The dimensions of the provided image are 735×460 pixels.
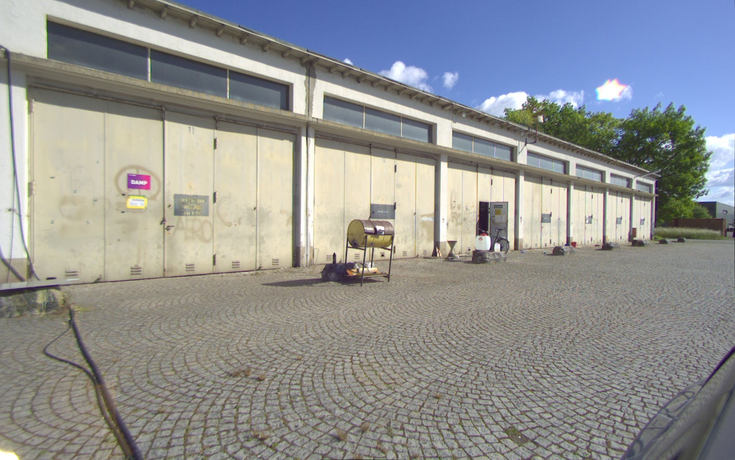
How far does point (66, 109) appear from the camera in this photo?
283 inches

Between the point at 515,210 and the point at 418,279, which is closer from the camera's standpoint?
the point at 418,279

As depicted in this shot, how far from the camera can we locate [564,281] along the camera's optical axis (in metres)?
9.12

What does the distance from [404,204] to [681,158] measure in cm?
3523

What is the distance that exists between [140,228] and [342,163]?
5.62m

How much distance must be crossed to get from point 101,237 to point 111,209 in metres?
0.57

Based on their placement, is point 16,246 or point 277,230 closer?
point 16,246

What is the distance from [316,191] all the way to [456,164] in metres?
6.73

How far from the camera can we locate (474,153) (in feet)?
49.3

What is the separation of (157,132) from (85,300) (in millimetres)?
3781

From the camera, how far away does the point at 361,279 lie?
841 cm

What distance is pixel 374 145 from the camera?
12.2 metres

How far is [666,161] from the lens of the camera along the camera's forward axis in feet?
116

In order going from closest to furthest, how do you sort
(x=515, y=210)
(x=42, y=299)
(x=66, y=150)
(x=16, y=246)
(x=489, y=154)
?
(x=42, y=299)
(x=16, y=246)
(x=66, y=150)
(x=489, y=154)
(x=515, y=210)

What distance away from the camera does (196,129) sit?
8.75 meters

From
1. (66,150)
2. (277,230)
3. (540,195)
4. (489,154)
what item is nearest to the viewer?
(66,150)

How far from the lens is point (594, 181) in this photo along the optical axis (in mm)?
23912

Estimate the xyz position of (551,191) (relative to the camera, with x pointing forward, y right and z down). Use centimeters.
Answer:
(2047, 1017, -179)

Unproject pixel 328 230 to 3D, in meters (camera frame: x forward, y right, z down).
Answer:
(11.10, -0.99, 0.14)

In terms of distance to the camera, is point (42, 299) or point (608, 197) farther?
point (608, 197)

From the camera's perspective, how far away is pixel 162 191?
8.26 metres

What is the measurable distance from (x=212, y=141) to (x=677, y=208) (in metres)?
40.7

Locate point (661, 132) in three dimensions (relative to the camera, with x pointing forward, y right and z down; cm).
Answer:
(3484, 2740, -819)
